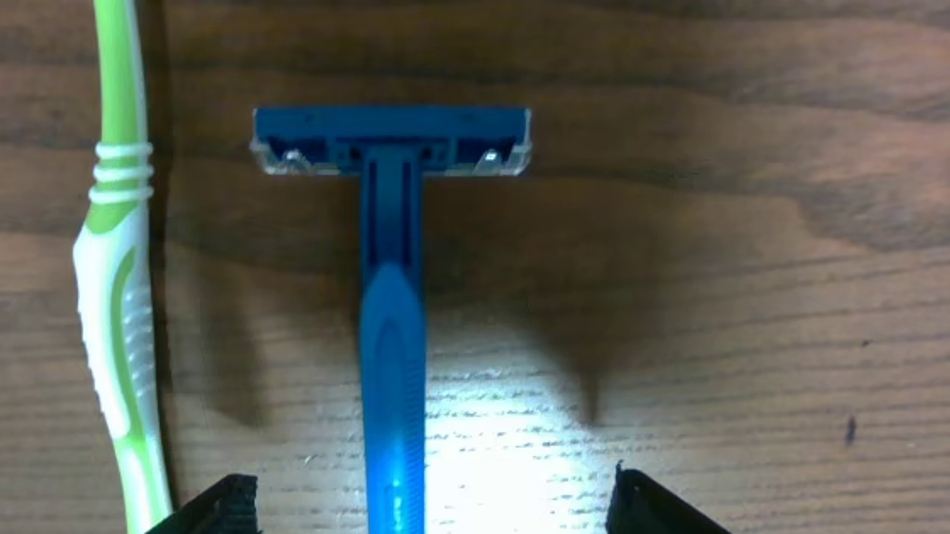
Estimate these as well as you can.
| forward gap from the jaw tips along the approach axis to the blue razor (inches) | 0.5 |
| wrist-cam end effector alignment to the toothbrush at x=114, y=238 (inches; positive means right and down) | (-1.9, -1.7) |
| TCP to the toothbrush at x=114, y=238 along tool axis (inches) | 0.4 |
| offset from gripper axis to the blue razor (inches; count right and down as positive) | (-0.2, -2.3) |
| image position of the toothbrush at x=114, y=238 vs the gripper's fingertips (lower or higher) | higher |
